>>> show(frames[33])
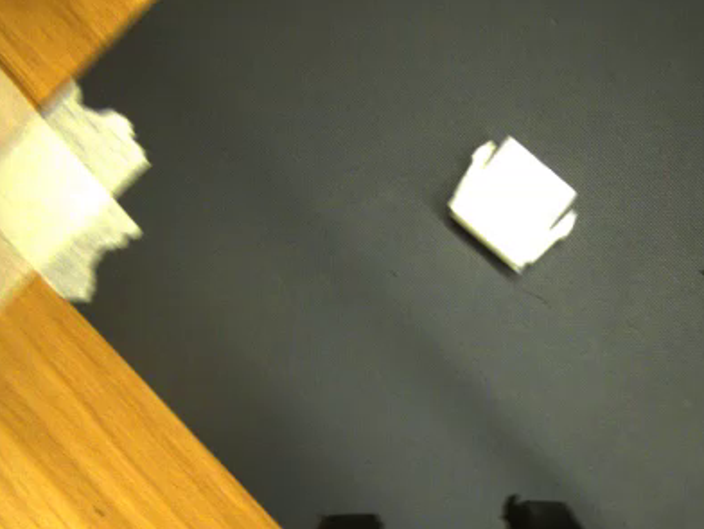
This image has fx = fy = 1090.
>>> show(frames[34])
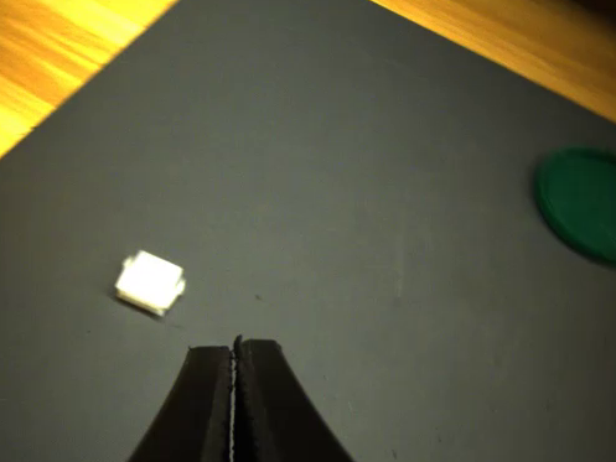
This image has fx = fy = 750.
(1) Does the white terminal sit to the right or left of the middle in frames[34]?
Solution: Left
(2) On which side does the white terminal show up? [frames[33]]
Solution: Right
